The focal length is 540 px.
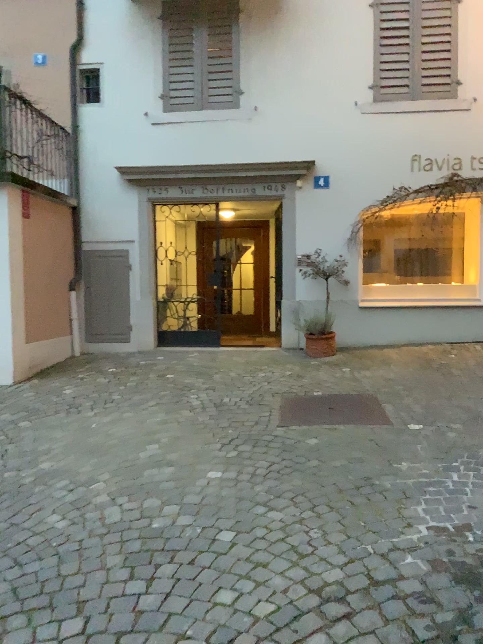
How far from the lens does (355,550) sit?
2.27m

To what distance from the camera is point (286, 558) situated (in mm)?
2277

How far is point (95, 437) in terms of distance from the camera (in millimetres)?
3967

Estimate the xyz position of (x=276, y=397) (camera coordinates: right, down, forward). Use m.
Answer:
(0.32, 0.73, 4.72)

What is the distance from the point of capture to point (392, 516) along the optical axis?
2.54 meters

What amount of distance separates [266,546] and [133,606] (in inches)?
24.6

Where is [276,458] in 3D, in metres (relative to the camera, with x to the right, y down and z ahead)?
(0.23, 0.91, 3.41)

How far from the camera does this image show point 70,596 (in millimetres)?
2189

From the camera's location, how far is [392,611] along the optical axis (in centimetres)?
188

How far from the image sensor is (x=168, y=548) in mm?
2457

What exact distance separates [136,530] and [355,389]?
2642 mm

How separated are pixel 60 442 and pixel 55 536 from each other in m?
1.30

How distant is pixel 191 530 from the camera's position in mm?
2594

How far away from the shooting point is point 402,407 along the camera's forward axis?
4.18 meters

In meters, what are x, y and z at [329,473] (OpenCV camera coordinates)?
(0.52, 0.92, 3.12)

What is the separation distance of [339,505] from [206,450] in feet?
3.87
